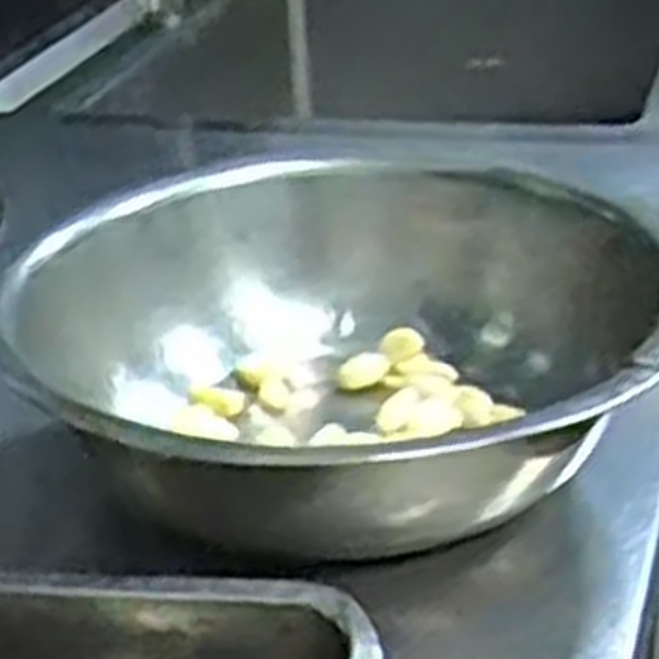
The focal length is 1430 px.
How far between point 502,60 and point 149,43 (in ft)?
1.170

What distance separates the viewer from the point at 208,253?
2.297 ft

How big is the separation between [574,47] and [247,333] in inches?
30.48

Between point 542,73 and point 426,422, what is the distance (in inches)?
32.41

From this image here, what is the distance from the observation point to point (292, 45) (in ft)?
4.914

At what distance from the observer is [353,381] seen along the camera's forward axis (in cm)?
71.8

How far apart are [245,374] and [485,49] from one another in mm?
818

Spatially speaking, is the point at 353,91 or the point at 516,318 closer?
the point at 516,318

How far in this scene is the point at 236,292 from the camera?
2.289 ft

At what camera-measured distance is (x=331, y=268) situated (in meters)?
0.699

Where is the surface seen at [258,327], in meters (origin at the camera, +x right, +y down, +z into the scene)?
(-0.035, -0.001, 0.712)

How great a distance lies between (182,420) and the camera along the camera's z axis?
66.0cm

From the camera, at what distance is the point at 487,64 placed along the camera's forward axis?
4.822 ft

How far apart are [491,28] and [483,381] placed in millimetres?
807

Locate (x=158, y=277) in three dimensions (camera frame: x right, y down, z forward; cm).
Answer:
(-8.2, -2.5, 68.7)

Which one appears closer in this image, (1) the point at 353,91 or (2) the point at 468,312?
(2) the point at 468,312

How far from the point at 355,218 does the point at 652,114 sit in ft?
1.240

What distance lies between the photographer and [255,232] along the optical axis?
2.409 ft

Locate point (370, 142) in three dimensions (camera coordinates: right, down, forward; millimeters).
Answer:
(33, -154, 1216)

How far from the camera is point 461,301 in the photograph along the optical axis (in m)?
0.700
